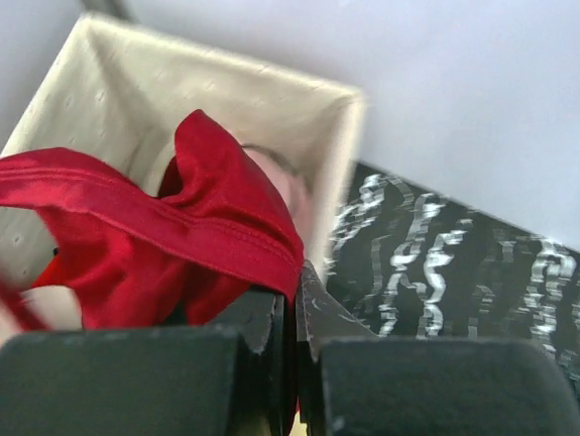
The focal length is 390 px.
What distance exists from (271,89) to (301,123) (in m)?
0.048

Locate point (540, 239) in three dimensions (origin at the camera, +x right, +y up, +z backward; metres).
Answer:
(0.310, -0.027, -0.476)

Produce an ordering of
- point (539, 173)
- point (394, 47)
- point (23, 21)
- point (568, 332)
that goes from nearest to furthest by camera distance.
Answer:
point (394, 47), point (23, 21), point (539, 173), point (568, 332)

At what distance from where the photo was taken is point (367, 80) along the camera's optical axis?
349mm

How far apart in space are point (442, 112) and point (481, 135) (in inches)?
1.76

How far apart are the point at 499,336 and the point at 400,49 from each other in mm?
338

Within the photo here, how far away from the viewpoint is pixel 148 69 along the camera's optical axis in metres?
0.357

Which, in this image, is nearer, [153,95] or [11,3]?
[11,3]

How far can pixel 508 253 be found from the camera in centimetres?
46.9

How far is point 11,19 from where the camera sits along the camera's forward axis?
0.314 metres

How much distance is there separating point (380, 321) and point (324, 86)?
26.8cm

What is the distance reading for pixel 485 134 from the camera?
0.352 meters

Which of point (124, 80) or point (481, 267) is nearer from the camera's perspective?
point (124, 80)

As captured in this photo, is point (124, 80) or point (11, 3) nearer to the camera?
point (11, 3)

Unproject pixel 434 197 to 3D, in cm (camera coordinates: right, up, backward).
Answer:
(18.1, 2.6, -48.7)

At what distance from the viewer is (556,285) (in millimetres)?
459

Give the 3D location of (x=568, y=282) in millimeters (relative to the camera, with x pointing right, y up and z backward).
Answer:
(335, -77, -460)

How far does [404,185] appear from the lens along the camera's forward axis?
491 millimetres

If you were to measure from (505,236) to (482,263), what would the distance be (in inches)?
1.91

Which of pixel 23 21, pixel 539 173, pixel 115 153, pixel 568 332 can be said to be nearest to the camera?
pixel 23 21

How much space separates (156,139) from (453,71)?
329 mm

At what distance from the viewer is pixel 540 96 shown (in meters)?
0.286

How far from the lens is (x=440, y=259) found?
18.31 inches
